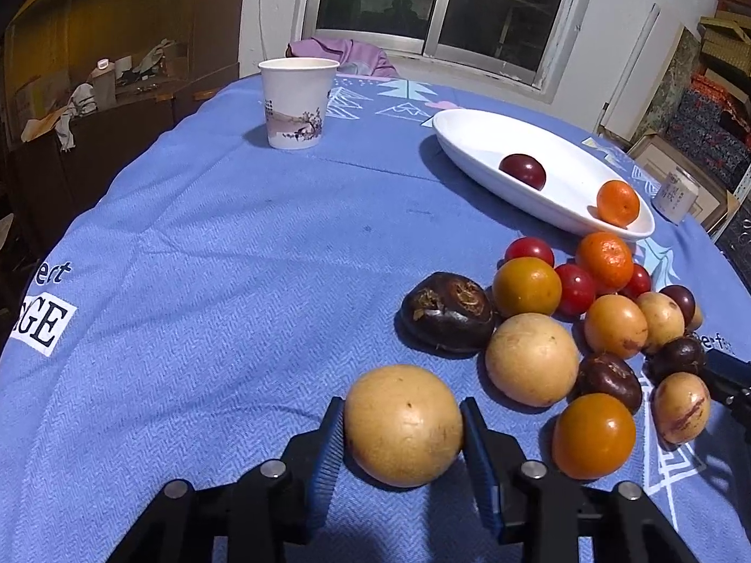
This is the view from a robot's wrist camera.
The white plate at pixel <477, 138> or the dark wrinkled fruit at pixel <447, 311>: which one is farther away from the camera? white plate
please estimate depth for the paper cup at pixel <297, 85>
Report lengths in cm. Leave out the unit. 21.1
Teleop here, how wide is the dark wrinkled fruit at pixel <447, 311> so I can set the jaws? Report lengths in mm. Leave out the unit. 43
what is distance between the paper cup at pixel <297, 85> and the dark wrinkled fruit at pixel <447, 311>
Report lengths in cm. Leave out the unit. 22.8
